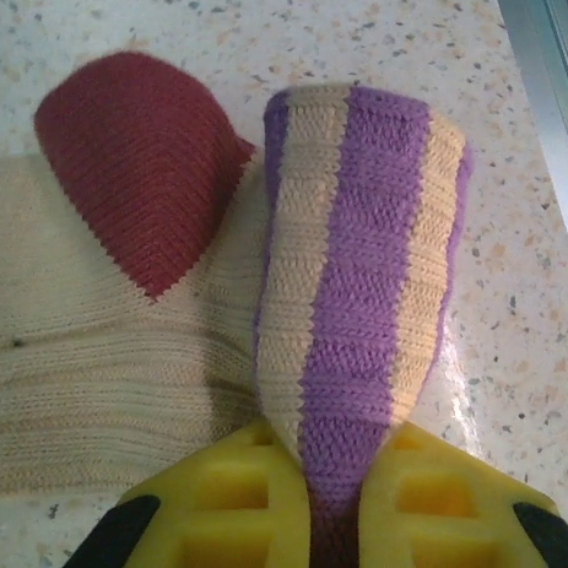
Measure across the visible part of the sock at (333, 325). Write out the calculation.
True size ≈ 3.0 cm
Edge pixels: (256, 323), (439, 330)
Size in pixels = √((439 − 256)² + (330 − 323)²) = 183 px
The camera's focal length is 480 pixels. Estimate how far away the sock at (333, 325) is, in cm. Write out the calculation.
Depth = focal length × true size / size in pixels = 480 × 3.0 / 183 = 7.9 cm
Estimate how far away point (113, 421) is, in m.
0.098
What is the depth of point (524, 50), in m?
0.148
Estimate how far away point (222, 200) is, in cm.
10.7
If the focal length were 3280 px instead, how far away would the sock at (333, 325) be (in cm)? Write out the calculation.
Depth = focal length × true size / size in pixels = 3280 × 3.0 / 183 = 53.8 cm
